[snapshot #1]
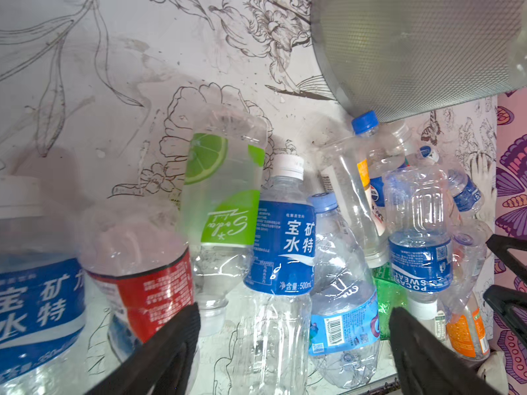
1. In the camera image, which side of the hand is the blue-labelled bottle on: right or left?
right
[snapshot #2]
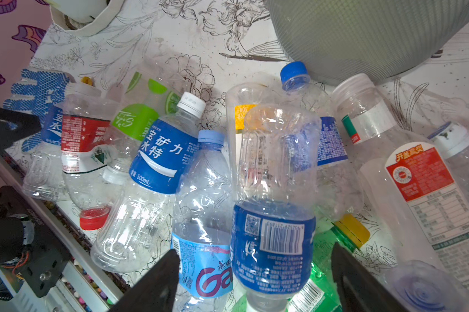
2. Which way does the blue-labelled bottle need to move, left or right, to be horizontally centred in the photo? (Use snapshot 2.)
right
